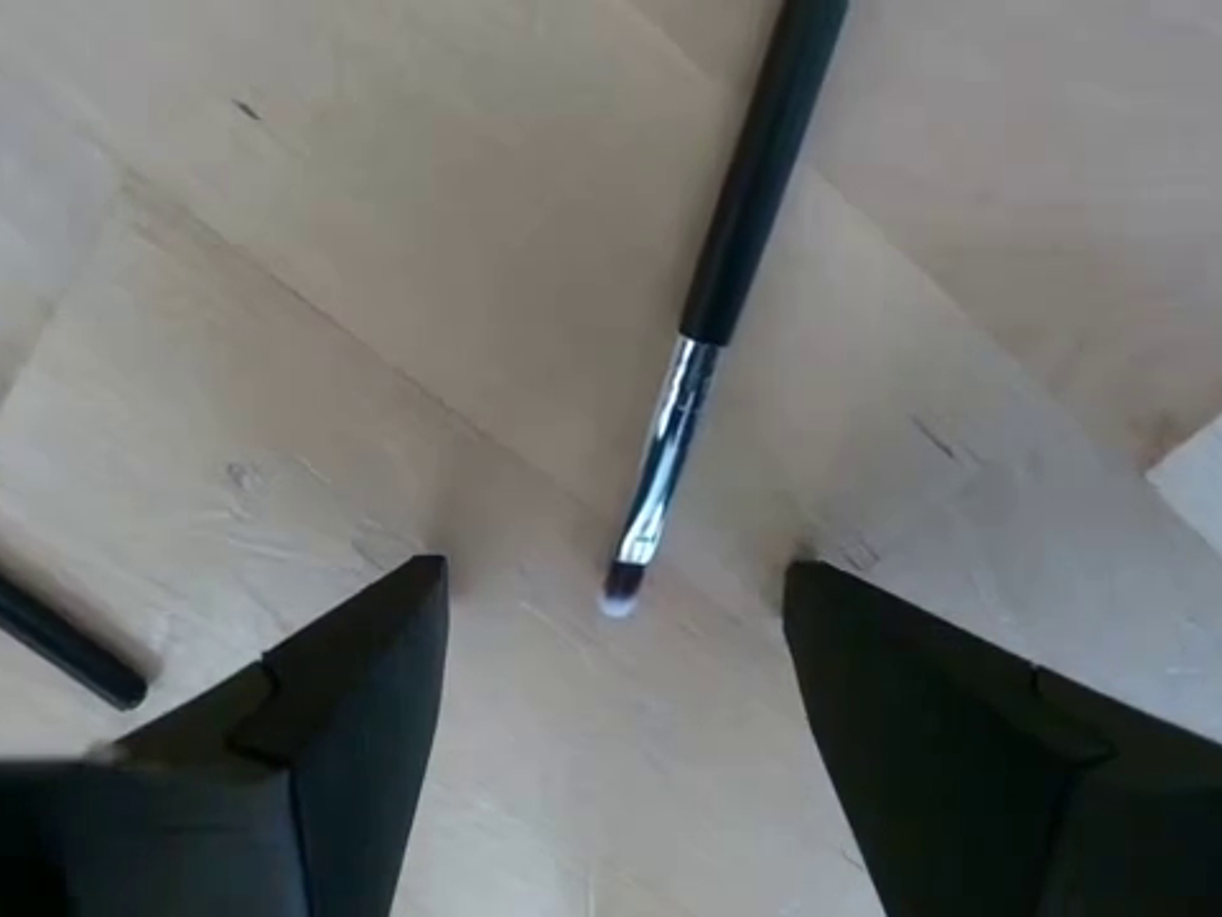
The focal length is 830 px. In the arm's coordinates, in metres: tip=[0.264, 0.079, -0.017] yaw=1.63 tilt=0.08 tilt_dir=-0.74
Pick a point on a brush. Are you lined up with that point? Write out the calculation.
Brush: at (739, 233)
Spot straight below the gripper: (630, 590)
Offset right in the picture ~ 0.010 m
Offset up in the picture ~ 0.048 m
Picture right, in the arm's axes = (cos(yaw), sin(yaw)) = (cos(1.63), sin(1.63)) = (-0.059, 0.998)
Picture up, in the arm's axes = (-sin(yaw), cos(yaw)) = (-0.998, -0.059)
Move = offset right * picture right + offset up * picture up = 0.010 * (-0.059, 0.998) + 0.048 * (-0.998, -0.059) = (-0.048, 0.007) m
New position = tip + move = (0.264, 0.079) + (-0.048, 0.007) = (0.216, 0.086) m
Distance to move = sqrt((-0.048)**2 + 0.007**2) = 0.049 m
Lined up (within 0.02 m)? 0.049 >= 0.02, so no
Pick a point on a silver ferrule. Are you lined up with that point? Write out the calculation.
Silver ferrule: at (688, 380)
Spot straight below the gripper: (630, 590)
Offset right in the picture ~ 0.006 m
Offset up in the picture ~ 0.030 m
Picture right, in the arm's axes = (cos(yaw), sin(yaw)) = (cos(1.63), sin(1.63)) = (-0.059, 0.998)
Picture up, in the arm's axes = (-sin(yaw), cos(yaw)) = (-0.998, -0.059)
Move = offset right * picture right + offset up * picture up = 0.006 * (-0.059, 0.998) + 0.030 * (-0.998, -0.059) = (-0.030, 0.004) m
New position = tip + move = (0.264, 0.079) + (-0.030, 0.004) = (0.234, 0.083) m
Distance to move = sqrt((-0.030)**2 + 0.004**2) = 0.030 m
Lined up (within 0.02 m)? 0.030 >= 0.02, so no
